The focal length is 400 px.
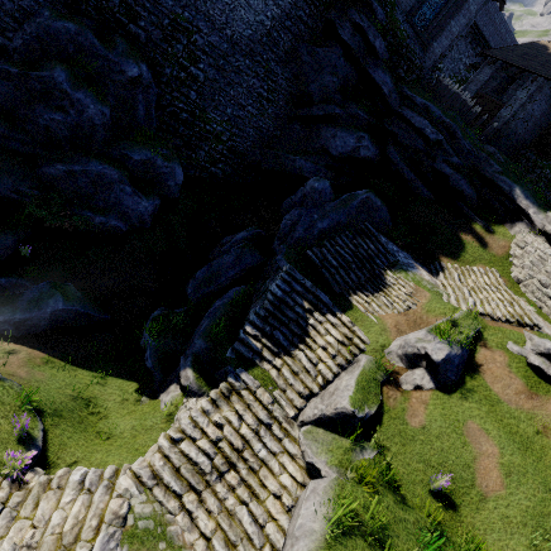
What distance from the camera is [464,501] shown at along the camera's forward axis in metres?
11.0

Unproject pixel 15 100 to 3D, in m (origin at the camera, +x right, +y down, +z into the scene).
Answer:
(-9.37, -6.46, 15.15)

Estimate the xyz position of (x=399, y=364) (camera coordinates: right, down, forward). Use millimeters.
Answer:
(4260, 2939, 13725)

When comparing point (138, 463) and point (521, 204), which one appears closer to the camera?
point (138, 463)

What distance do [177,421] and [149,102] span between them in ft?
44.8

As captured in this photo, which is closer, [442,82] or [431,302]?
[431,302]

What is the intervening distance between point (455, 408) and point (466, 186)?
13446mm

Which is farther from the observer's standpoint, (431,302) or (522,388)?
(431,302)

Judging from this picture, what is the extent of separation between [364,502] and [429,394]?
4469 millimetres

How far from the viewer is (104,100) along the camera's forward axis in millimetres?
15746

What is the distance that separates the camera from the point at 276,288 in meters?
14.2

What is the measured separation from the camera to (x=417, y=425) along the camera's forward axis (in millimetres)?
12169

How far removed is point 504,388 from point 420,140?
524 inches

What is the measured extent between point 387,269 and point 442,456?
7817 mm

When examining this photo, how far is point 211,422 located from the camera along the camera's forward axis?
11541 millimetres

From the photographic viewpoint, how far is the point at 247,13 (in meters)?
18.1

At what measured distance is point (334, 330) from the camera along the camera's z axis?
47.0 feet

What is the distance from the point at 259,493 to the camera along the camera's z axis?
10.7 metres

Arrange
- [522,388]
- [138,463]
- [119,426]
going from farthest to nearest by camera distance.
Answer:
[522,388], [119,426], [138,463]

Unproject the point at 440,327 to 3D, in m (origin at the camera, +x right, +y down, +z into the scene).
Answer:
(5.64, 1.73, 13.51)

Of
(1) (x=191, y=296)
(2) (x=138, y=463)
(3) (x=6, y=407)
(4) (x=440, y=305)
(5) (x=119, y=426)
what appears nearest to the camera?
(2) (x=138, y=463)

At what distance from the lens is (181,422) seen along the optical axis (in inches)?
441

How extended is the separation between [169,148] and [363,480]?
1466 cm
